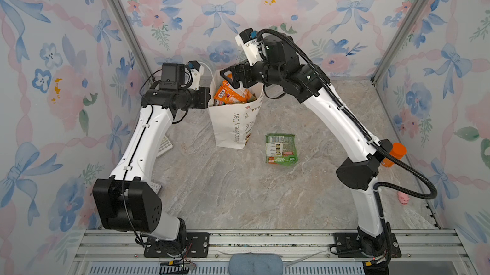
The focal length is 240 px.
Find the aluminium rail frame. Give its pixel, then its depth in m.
(97, 246), 0.769 m
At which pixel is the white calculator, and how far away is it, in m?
(165, 145), 0.972 m
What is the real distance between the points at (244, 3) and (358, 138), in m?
0.714
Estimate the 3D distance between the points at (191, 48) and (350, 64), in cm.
80.5
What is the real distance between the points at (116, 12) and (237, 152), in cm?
74.4
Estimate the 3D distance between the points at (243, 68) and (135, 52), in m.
0.716
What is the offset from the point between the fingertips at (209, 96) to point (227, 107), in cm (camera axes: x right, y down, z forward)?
6.5, 4.0, -3.1
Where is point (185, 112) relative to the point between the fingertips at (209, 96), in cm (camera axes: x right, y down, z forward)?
-5.4, 5.3, -11.1
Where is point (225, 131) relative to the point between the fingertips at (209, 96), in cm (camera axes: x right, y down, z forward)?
4.8, 13.0, 6.5
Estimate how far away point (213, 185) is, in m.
0.884
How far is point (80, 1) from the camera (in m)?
0.767
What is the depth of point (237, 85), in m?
0.638
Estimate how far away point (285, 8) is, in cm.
98.1
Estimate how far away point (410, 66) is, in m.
1.030
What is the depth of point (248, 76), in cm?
62.5
